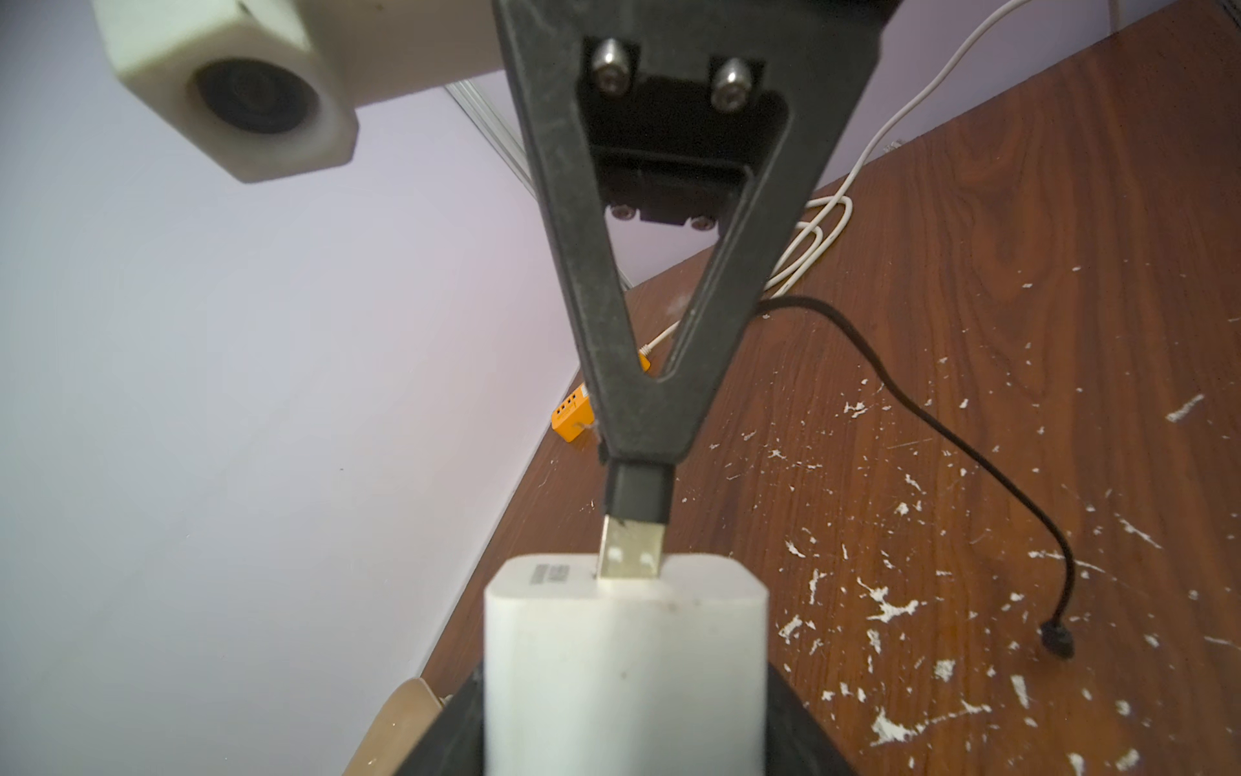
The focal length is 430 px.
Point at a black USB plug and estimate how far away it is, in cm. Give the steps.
Pixel: (637, 496)
Edges: (604, 517), (665, 525)
Apparent size = √((665 - 604)² + (525 - 517)²) = 62 px
Physical size ≈ 1.1 cm
Depth = focal length · physical size / apparent size = 430 · 1.1 / 62 = 7.6 cm
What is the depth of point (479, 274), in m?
0.678
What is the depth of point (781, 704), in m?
0.078
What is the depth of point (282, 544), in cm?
47.8
